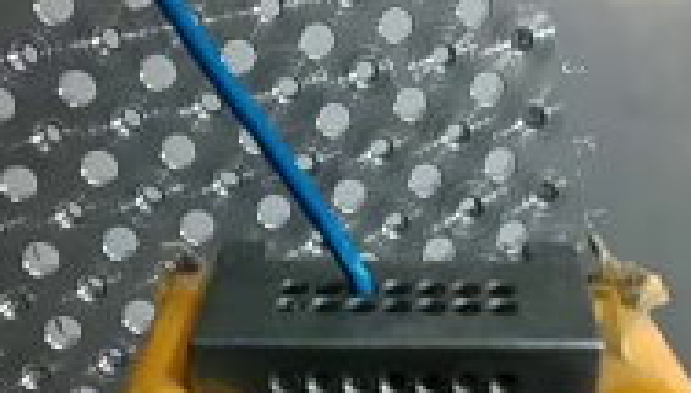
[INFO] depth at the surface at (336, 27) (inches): 12
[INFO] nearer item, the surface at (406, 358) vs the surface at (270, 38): surface at (406, 358)
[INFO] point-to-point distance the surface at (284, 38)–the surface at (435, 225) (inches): 3
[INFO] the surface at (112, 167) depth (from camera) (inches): 11
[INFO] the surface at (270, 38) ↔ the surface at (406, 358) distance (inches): 8
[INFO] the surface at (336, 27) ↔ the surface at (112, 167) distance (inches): 3
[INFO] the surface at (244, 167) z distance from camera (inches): 11
